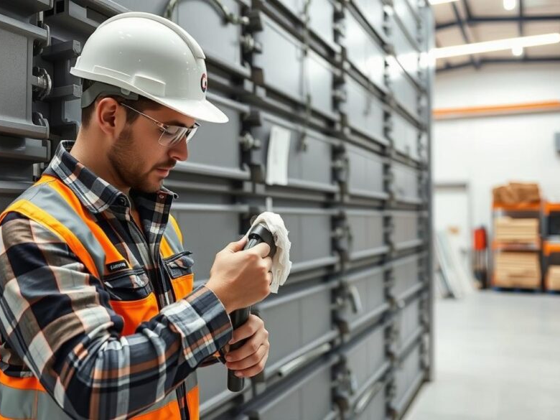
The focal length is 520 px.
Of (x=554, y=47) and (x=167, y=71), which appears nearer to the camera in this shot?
(x=167, y=71)

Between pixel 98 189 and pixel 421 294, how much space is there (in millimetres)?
3989

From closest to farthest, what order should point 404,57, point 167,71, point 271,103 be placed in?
point 167,71 → point 271,103 → point 404,57

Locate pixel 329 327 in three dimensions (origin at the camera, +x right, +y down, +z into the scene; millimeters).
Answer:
(231, 552, 2479)

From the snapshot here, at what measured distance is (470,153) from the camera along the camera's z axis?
34.5 feet

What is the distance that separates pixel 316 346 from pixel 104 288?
158 centimetres

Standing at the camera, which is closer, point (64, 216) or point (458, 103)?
point (64, 216)

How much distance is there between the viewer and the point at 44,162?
40.4 inches

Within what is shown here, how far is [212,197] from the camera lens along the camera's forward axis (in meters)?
1.64

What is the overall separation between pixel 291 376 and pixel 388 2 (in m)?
2.49

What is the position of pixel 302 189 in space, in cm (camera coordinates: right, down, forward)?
(10, -9, 225)

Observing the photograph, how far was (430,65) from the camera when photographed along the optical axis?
463 centimetres

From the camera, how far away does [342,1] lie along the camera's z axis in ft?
8.47

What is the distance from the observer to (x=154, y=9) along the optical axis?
4.24ft

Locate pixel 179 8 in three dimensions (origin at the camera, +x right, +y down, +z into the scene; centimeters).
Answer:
(-27, -53, 137)

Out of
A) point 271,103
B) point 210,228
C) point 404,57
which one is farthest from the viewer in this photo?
point 404,57

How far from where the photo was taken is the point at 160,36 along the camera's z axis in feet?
3.04

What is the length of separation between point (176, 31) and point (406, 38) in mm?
3390

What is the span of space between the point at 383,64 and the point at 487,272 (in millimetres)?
7771

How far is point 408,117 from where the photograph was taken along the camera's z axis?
4124 mm

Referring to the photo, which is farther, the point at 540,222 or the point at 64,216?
the point at 540,222

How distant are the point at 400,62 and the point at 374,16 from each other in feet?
2.23

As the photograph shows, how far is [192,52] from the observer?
0.99 m
